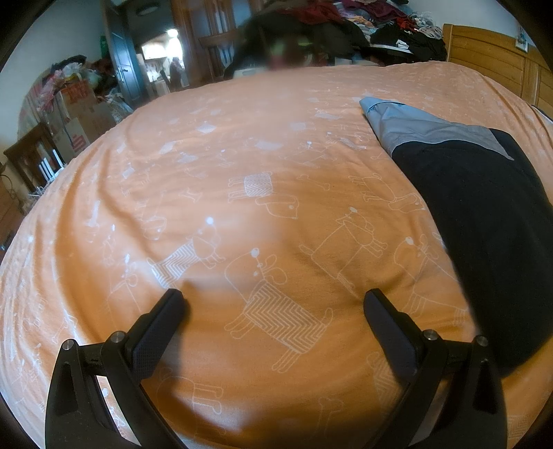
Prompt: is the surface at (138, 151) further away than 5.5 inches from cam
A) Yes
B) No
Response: A

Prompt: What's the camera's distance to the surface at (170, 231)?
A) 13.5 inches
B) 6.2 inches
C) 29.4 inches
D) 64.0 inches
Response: B

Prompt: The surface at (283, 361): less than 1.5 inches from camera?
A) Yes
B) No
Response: B

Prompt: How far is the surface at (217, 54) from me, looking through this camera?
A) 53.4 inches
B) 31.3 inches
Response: A

